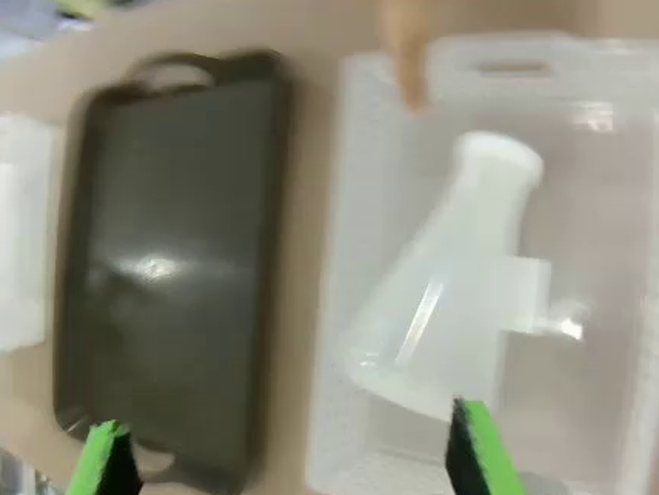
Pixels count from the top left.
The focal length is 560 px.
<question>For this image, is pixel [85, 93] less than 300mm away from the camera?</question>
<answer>Nope.</answer>
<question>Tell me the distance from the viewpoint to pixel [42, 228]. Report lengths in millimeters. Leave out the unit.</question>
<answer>623</answer>
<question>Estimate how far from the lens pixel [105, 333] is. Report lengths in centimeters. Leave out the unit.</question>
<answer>56.1</answer>
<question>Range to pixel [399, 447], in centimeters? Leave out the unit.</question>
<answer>39.7</answer>
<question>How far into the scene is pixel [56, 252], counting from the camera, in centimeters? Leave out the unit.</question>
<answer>61.5</answer>
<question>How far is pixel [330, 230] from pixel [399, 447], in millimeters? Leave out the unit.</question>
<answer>176</answer>
